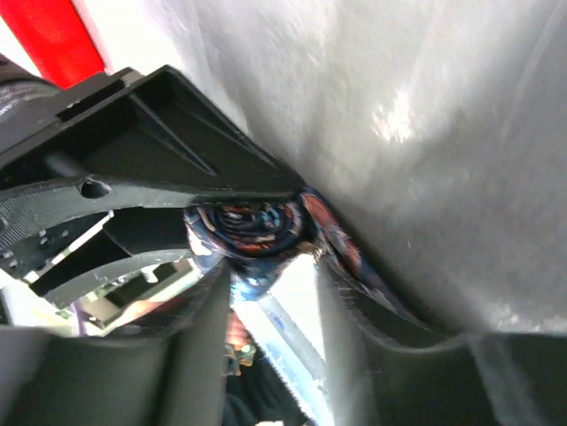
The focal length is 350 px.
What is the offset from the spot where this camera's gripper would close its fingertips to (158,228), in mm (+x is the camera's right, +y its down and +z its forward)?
(-59, -14, 24)

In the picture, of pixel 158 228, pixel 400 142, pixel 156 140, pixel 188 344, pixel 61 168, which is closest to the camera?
pixel 188 344

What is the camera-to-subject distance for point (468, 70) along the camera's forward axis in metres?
0.064

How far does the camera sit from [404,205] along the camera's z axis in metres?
0.102

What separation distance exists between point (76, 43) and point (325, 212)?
47.9cm

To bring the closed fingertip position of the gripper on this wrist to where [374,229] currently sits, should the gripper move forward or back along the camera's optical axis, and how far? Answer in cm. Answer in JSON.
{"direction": "back", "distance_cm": 2.5}

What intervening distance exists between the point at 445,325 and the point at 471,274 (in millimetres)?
33

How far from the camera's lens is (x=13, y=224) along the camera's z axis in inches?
4.69

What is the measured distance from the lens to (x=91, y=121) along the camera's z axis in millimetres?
132

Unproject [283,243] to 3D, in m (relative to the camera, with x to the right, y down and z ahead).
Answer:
(0.000, 0.012, 0.145)

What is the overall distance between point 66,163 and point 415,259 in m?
0.125

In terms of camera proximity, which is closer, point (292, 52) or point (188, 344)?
point (188, 344)

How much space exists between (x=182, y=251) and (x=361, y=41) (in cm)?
13.0

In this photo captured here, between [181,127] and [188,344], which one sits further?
[181,127]

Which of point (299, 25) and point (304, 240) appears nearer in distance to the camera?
point (299, 25)

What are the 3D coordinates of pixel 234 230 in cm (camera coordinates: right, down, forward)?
(-2.1, 0.6, 14.6)

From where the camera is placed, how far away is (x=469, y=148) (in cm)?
7.3

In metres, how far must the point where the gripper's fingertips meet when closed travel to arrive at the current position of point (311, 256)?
0.017

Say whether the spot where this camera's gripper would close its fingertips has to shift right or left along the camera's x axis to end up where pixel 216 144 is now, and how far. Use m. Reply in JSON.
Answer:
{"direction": "left", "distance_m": 0.025}

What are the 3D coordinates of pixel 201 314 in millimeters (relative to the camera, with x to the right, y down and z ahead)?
(-20, 25, 86)

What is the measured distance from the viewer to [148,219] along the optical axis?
0.175 meters

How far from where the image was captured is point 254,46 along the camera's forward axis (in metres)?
0.124

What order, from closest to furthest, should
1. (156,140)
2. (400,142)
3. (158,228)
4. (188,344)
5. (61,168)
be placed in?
(188,344) → (400,142) → (61,168) → (156,140) → (158,228)

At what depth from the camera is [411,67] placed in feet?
0.243

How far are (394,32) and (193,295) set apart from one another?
3.24 inches

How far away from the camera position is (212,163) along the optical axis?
14.4cm

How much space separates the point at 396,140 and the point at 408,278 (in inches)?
2.14
